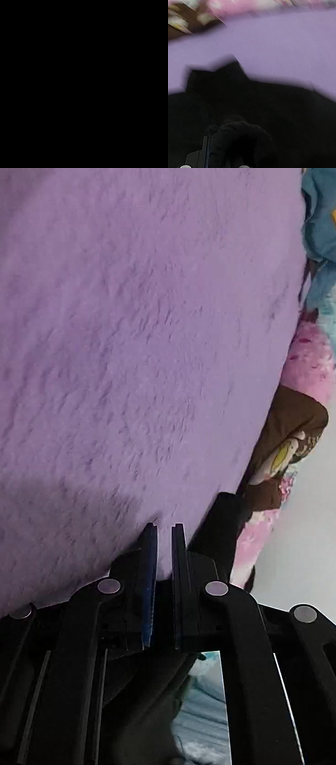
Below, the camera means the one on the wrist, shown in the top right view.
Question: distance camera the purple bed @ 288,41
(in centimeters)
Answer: 45.4 cm

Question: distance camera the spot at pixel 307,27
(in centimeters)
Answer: 49.2 cm

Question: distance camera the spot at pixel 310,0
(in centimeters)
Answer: 58.1 cm

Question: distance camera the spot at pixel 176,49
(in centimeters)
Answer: 64.7 cm

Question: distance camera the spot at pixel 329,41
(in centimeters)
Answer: 41.6 cm

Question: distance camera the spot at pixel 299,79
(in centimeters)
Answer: 34.3 cm

